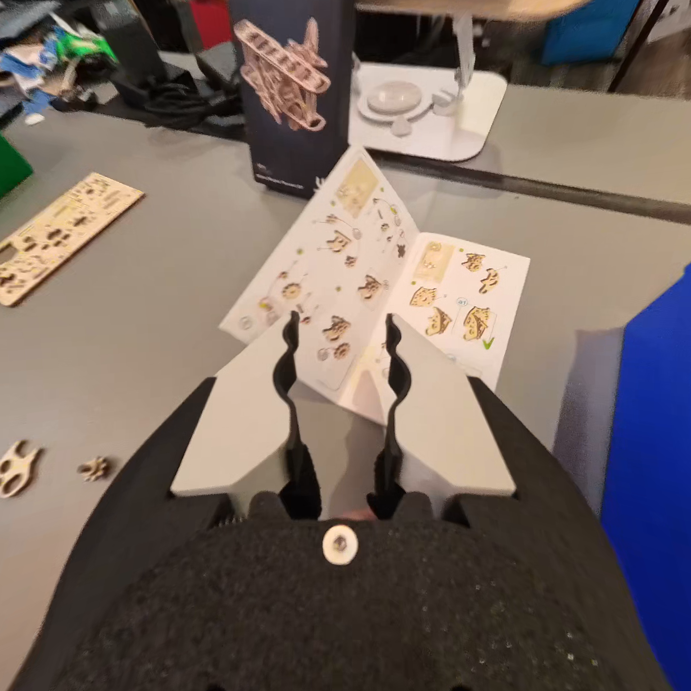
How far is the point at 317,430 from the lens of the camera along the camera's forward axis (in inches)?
7.44

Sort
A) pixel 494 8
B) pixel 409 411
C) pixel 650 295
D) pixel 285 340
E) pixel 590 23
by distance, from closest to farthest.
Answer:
pixel 409 411, pixel 285 340, pixel 494 8, pixel 650 295, pixel 590 23

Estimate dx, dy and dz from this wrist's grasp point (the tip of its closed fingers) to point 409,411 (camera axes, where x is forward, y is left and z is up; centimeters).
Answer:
(-7.2, -1.8, -3.4)

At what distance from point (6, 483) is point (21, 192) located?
353 millimetres

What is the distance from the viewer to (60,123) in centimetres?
41.3

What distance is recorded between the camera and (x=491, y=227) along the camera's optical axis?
0.812 feet

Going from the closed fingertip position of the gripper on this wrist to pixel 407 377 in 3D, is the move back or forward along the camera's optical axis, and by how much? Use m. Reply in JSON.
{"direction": "back", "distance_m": 0.058}

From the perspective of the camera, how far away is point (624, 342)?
0.188 meters

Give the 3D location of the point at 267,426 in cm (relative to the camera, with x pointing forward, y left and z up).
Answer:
(7.6, 2.1, -2.1)

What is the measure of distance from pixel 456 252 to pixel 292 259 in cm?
14.1

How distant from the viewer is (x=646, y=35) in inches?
40.42

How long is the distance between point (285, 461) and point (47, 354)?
0.936 ft

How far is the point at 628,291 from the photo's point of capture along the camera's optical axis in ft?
0.680

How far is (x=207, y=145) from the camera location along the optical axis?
13.80 inches

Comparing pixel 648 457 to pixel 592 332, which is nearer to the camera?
pixel 648 457

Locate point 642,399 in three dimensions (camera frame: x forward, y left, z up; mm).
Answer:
(150, -154, -28)

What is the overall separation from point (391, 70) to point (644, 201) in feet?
1.071

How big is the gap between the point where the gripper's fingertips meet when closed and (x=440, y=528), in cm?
11.3

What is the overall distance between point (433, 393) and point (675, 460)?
11.5 cm

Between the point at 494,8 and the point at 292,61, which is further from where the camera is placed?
the point at 292,61

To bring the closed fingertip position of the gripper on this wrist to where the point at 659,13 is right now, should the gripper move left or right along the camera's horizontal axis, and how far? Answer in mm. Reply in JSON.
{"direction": "right", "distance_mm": 1061}

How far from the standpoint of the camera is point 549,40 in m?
1.393

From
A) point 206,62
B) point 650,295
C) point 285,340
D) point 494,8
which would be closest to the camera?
point 285,340

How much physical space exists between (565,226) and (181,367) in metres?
0.328

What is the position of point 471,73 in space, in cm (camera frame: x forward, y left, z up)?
(31.1, -13.5, 29.2)

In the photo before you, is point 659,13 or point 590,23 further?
point 590,23

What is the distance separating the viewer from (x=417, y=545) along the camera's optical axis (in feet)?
0.163
